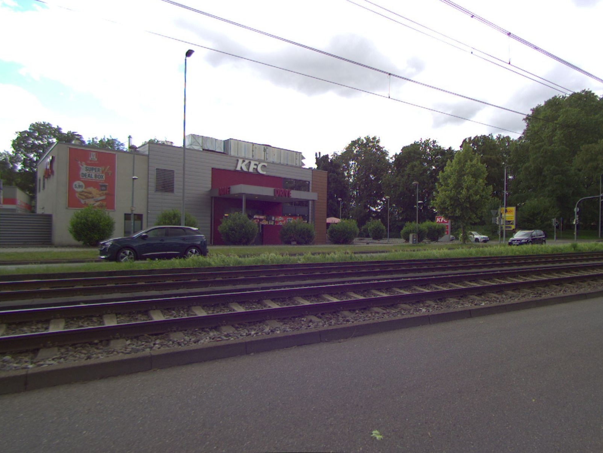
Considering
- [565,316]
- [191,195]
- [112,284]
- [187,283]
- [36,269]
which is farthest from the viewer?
[191,195]

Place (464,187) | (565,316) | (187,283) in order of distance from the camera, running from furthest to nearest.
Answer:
(464,187)
(187,283)
(565,316)

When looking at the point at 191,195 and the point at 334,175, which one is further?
the point at 334,175

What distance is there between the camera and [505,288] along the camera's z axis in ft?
26.8

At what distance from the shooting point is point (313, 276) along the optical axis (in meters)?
10.1

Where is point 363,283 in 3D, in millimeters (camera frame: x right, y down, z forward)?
(1396, 1237, 8350)

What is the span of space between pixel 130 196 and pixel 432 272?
969 inches

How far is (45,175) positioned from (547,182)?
220 ft

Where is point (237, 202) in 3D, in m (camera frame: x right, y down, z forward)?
(-5.90, -2.11, 34.39)

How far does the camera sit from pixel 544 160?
65081mm

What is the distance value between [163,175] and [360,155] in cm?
5137

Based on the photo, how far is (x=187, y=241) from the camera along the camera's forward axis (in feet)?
53.3

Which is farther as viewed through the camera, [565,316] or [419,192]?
[419,192]

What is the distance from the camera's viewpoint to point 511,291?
7918mm

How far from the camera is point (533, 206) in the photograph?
5618 centimetres

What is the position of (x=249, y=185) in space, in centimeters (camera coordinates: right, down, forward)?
(-408, -305, 2910)

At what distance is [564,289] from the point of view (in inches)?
322

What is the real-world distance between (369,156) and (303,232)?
167ft

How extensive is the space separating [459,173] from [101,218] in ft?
102

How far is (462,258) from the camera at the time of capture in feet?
52.2

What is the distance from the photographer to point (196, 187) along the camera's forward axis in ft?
104

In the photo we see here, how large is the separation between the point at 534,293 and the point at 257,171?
30153 millimetres

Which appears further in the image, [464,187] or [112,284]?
[464,187]
